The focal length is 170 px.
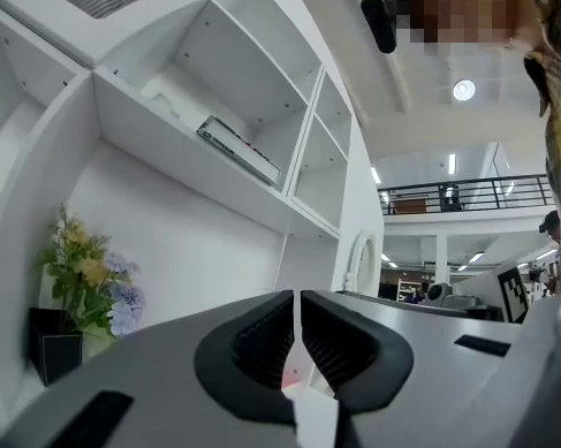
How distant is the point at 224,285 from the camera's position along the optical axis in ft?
1.753

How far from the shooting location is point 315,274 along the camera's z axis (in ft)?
2.009

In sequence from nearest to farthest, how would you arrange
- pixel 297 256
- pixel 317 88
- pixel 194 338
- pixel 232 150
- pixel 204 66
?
pixel 194 338 → pixel 232 150 → pixel 204 66 → pixel 317 88 → pixel 297 256

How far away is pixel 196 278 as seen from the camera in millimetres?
471

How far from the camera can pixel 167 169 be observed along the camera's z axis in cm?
36.5

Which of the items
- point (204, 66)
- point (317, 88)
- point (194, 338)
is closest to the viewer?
point (194, 338)

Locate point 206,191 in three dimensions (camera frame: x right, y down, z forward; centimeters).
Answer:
(-19.9, -8.4, 44.7)

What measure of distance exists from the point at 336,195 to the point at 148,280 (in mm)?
652

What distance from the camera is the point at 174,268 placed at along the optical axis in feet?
1.401

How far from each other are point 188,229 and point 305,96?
542 mm

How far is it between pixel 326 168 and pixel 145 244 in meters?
0.679

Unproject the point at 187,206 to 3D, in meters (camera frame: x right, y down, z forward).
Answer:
(-0.258, -0.044, 0.451)

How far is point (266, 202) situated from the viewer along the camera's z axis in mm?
415

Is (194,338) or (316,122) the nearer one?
(194,338)

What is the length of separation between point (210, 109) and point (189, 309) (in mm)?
603

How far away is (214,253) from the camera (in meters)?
0.513

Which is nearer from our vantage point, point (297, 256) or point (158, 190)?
point (158, 190)

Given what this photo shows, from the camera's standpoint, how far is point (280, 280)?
0.686m

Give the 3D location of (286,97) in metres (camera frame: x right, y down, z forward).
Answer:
(0.012, -0.363, 0.424)

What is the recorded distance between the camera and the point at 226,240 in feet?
1.777

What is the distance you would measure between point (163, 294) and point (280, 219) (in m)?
0.386

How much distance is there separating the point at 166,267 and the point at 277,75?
0.580m

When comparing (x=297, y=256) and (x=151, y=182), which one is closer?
(x=151, y=182)
